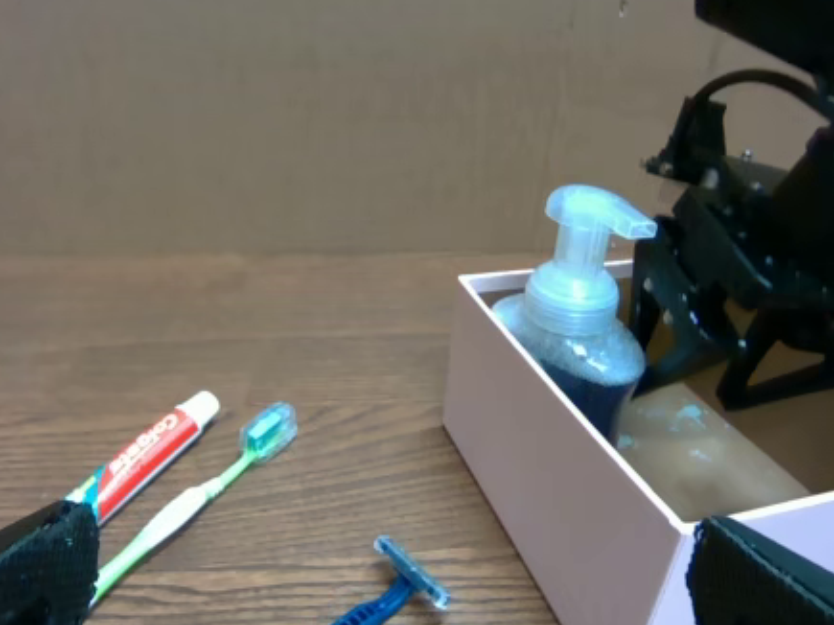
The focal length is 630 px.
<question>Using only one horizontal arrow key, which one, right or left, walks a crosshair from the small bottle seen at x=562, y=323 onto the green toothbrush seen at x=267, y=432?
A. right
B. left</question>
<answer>B.</answer>
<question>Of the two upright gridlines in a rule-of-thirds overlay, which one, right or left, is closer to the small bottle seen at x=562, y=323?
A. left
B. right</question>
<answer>B.</answer>
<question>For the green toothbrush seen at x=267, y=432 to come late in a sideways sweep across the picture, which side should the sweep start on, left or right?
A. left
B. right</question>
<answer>B.</answer>
